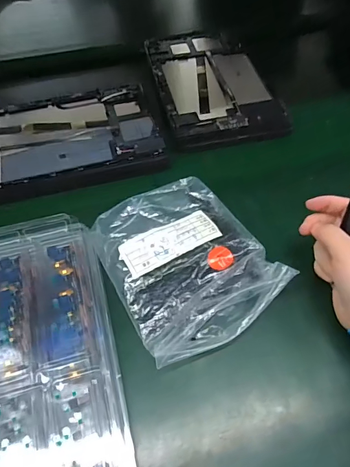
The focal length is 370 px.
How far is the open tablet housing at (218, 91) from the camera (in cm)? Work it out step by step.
Opposite edges: (167, 126), (283, 104)
Physical size ~ 16.4 cm
Size in the image = sqrt((283 - 167)**2 + (126 - 104)**2) = 118 px
Distance from the camera = focal length * physical size / size in the image = 370 * 16.4 / 118 = 51.4 cm
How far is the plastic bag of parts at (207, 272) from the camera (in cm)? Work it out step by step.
Opposite edges: (156, 188), (235, 338)
Physical size ~ 16.0 cm
Size in the image = sqrt((235 - 156)**2 + (338 - 188)**2) = 170 px
Distance from the camera = focal length * physical size / size in the image = 370 * 16.0 / 170 = 34.8 cm
